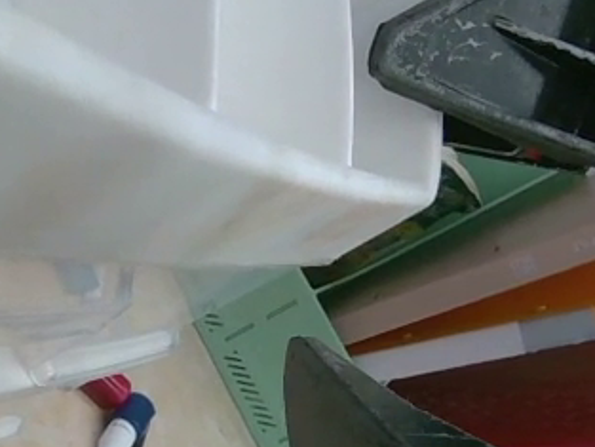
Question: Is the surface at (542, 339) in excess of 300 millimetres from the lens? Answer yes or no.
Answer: yes

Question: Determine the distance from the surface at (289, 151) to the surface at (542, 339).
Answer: approximately 460 millimetres

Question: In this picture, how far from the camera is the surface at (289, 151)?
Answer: approximately 128 millimetres

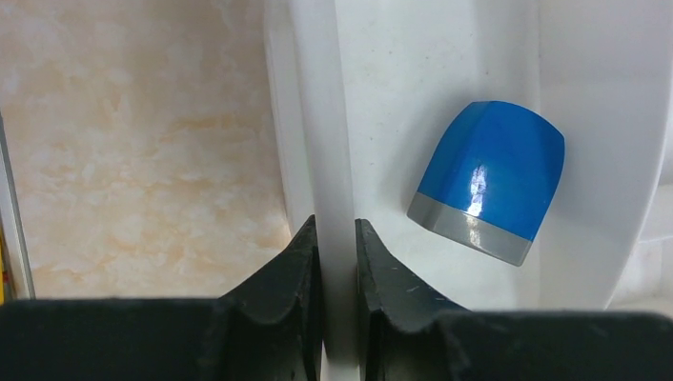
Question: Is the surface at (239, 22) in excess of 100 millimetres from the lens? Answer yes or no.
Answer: yes

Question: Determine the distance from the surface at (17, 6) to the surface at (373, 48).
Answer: approximately 302 millimetres

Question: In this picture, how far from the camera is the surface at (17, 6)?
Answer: approximately 297 millimetres

